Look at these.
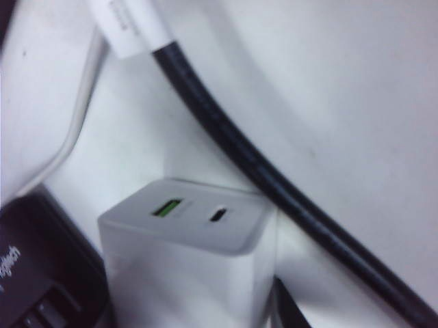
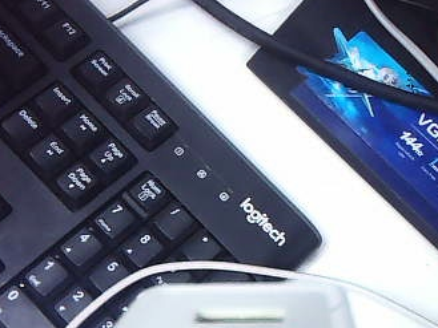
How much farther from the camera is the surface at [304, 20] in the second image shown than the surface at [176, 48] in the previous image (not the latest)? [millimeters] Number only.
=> 281
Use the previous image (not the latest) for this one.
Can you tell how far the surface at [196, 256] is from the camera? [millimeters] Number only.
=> 69
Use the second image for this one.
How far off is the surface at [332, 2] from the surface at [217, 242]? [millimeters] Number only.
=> 160
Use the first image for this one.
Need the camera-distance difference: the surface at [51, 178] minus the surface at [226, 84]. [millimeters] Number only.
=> 50
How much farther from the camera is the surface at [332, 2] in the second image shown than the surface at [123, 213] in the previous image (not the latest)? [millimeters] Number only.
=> 273
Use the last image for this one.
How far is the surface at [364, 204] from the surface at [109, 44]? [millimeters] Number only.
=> 155
